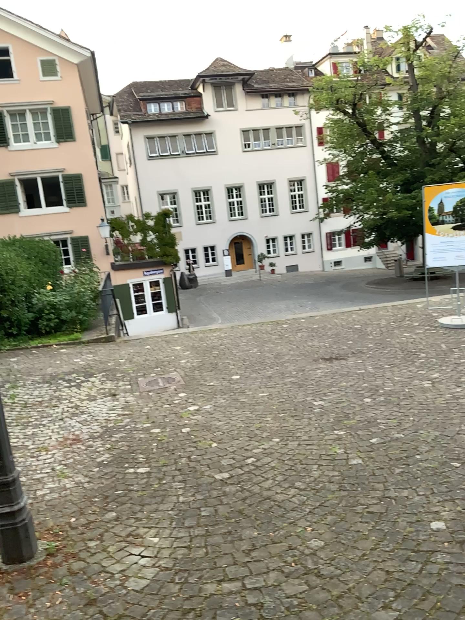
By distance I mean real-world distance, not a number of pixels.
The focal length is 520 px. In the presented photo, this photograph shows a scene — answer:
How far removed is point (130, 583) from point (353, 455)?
6.23 feet

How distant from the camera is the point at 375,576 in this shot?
2436 mm

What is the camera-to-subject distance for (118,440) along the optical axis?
186 inches

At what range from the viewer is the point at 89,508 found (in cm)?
343

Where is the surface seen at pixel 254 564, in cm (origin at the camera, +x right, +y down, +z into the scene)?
(11, 131, 264)

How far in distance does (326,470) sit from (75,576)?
1.78m

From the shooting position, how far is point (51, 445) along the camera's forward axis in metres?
4.78

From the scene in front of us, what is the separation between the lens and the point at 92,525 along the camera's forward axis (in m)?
3.19

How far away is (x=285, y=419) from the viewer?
480 cm

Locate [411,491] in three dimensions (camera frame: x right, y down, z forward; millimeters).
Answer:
(1094, 1125, 3174)

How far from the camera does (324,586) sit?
242cm

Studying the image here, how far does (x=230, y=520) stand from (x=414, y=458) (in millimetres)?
1421

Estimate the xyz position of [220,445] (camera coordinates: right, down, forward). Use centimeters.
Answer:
(-11, 115, 432)

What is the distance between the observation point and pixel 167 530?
3.05 m

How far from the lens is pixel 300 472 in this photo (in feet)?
12.0
